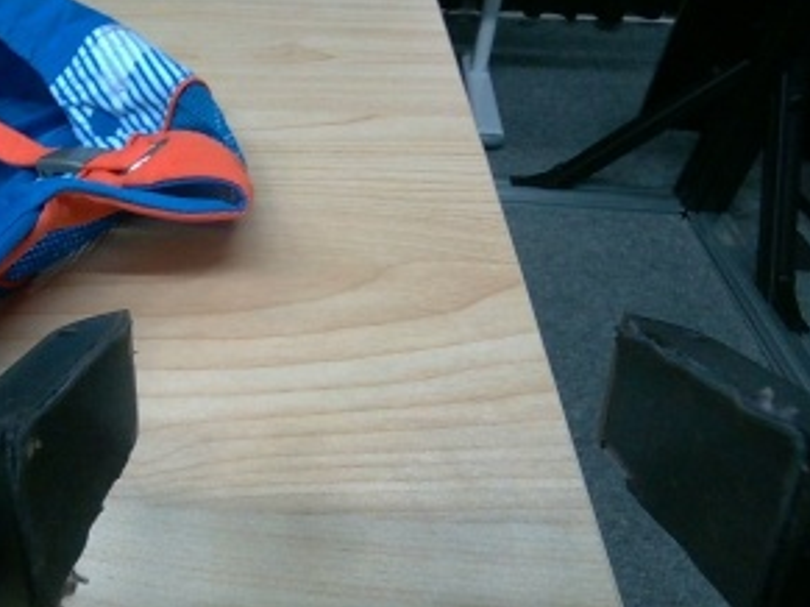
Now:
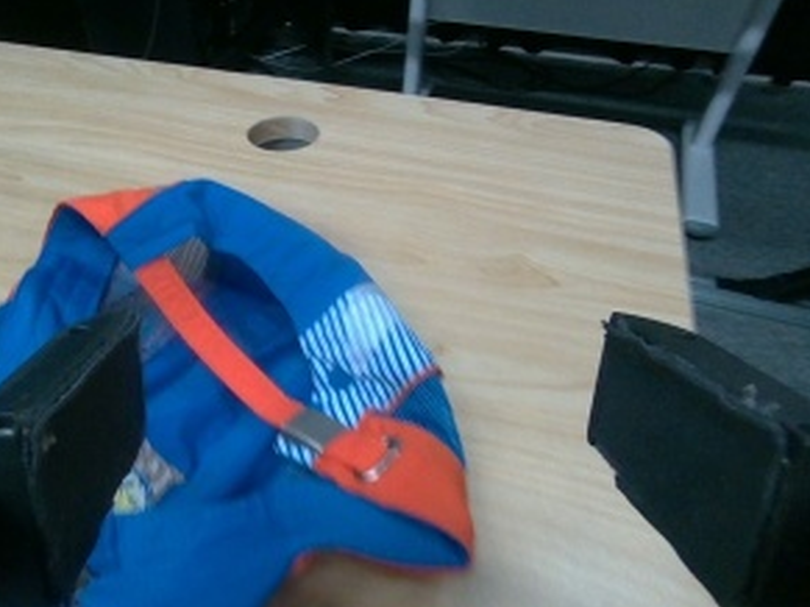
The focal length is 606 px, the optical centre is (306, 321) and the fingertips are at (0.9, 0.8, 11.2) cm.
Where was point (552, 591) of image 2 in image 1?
[347, 257]
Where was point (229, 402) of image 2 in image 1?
out of view
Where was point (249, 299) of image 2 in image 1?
[7, 98]
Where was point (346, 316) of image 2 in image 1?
[96, 50]
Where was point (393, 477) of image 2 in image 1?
[160, 160]
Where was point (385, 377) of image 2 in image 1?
[148, 101]
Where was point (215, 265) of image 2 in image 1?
out of view
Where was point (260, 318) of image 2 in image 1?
[18, 107]
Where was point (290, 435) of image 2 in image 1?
[48, 168]
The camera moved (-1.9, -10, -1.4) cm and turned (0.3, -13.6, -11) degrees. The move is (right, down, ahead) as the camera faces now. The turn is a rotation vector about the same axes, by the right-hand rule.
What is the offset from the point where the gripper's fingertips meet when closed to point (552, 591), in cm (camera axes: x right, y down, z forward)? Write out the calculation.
In image 1: (347, 257)
Lens distortion: small
With the camera's turn undone = (347, 257) rotated by (-0.3, 13.6, 11) degrees = (508, 281)
Shift in y = 281 - 591 = -310 px
Pixels from centre = 281 - 321 = -40 px
Depth = (focal length * move down - pixels from centre * move ahead) / shift = (606 * (-10) - (-40) * (-1.4)) / (-310) = (-6060 - 56) / (-310) = -6116 / (-310) = 19.7 cm
Right of the camera ≈ 8.1 cm
Down from the camera ≈ 8.9 cm
Offset = (right, down, depth) - fingertips = (8.1, 8.9, 19.7) - (0.9, 0.8, 11.2) = (7.2, 8.1, 8.5) cm
Would closing now pinch that exact spot? no
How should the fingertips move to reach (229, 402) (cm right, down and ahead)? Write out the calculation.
In image 1: out of view, so can't triangulate
Estimated depth ≈ 24.3 cm
Right of the camera = (x - centre x) * depth / focal length = (229 - 306) * 24.3 / 606 = -3.1 cm
Down from the camera = (y - centre y) * depth / focal length = (402 - 321) * 24.3 / 606 = 3.2 cm
Offset = (right, down, depth) - fingertips = (-3.1, 3.2, 24.3) - (0.9, 0.8, 11.2) = (-4.0, 2.4, 13.1) cm
Would closing now pinch that exact spot? no
